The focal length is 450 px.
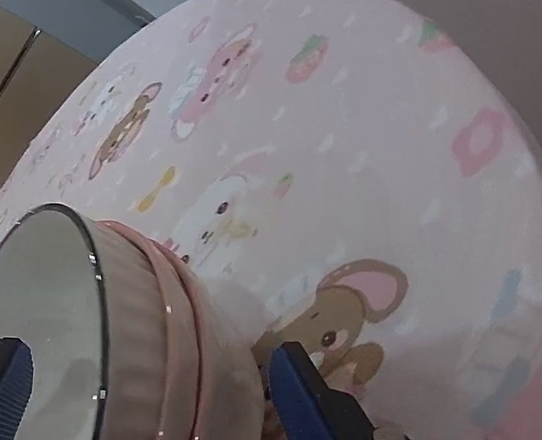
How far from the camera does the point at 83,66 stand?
1238mm

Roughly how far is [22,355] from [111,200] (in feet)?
0.718

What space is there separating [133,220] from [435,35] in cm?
20.1

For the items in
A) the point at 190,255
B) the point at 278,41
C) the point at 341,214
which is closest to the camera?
the point at 341,214

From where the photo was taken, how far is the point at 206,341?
0.110 meters

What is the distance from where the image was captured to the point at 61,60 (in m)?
1.192

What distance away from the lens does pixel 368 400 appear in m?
0.131

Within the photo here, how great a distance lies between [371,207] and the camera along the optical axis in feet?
0.534

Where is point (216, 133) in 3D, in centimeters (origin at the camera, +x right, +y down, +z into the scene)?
(-3.0, -4.9, 25.1)

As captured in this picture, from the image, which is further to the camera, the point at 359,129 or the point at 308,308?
the point at 359,129

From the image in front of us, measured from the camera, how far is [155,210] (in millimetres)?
256

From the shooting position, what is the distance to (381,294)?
0.145 metres

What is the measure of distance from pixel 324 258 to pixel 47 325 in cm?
10.4

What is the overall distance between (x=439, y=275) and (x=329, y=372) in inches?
1.87

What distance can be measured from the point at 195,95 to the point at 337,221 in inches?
6.32

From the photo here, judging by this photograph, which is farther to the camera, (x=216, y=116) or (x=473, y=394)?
(x=216, y=116)

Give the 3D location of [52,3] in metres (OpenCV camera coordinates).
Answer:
(-0.831, -0.905, 1.516)

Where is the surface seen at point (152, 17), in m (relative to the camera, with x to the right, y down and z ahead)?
(-0.372, -0.702, 1.398)

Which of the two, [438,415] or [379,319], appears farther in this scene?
[379,319]

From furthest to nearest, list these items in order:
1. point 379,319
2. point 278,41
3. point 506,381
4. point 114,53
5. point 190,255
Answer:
1. point 114,53
2. point 278,41
3. point 190,255
4. point 379,319
5. point 506,381

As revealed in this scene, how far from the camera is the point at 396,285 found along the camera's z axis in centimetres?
14.3

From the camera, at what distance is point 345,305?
0.152m
